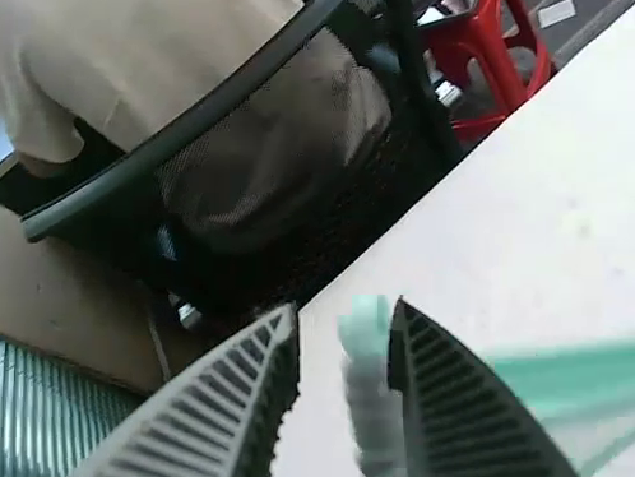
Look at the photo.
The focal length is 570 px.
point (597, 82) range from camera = 48.0 cm
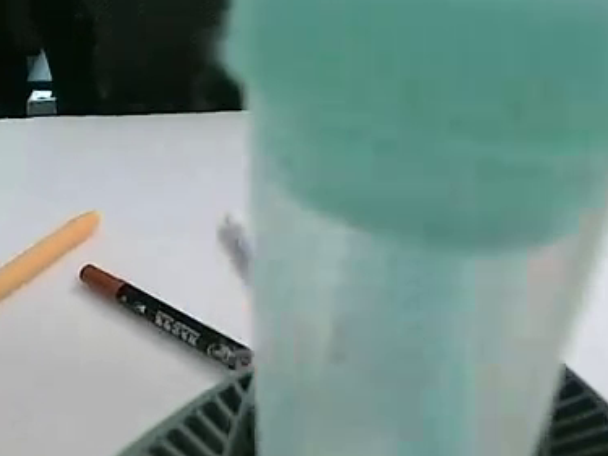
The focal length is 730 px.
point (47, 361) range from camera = 29.9 cm
